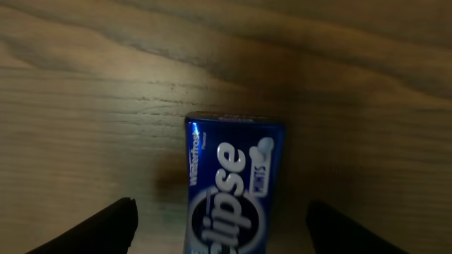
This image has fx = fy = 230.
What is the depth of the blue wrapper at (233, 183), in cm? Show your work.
Physical size ≈ 3.4 cm
Edge pixels: (189, 183), (274, 183)
Apparent size = 274 - 189 = 85 px
Distance = focal length × physical size / apparent size = 230 × 3.4 / 85 = 9.2 cm
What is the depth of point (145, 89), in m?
0.108
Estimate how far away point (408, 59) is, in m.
0.105
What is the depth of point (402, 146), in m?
0.111
